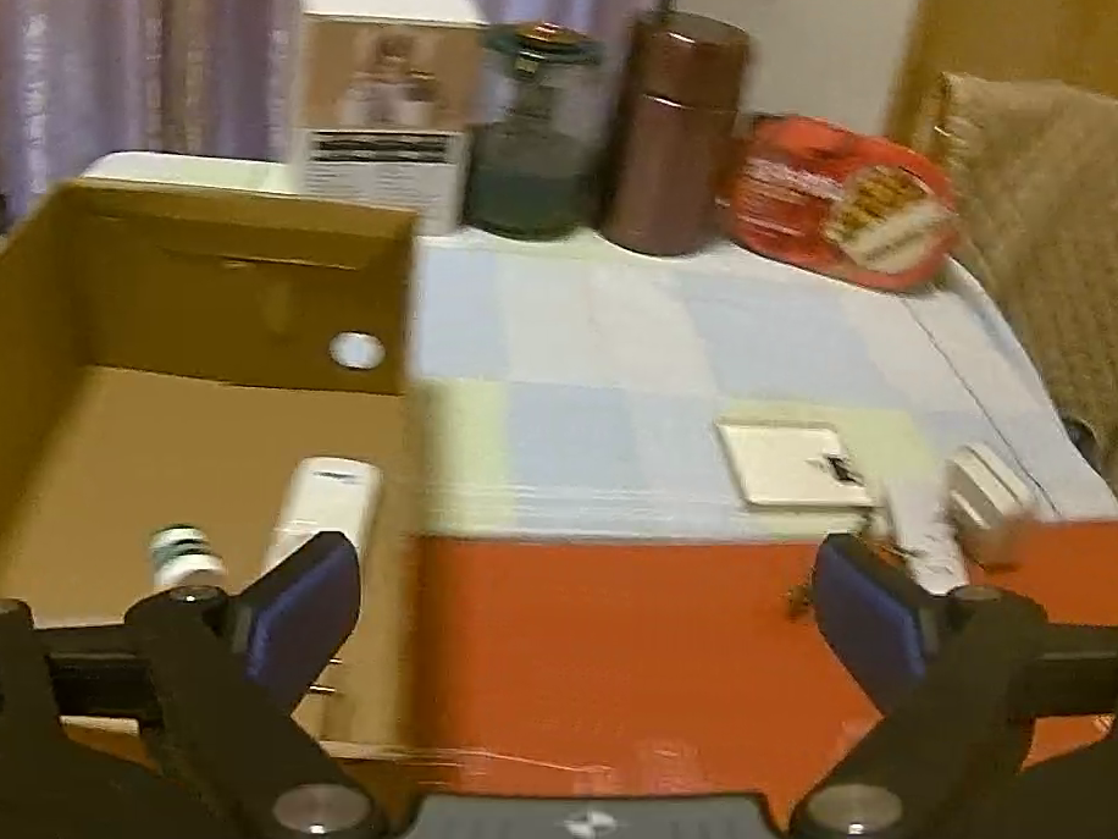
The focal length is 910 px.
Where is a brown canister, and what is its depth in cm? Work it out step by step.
Location: (690, 65)
Endpoints: (623, 126), (733, 144)
Apparent size = √((733 − 623)² + (144 − 126)²) = 111 px
Physical size ≈ 9.4 cm
Depth = focal length × physical size / apparent size = 910 × 9.4 / 111 = 77.1 cm
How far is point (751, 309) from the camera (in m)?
0.73
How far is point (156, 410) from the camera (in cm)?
49.1
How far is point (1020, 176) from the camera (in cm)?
86.6
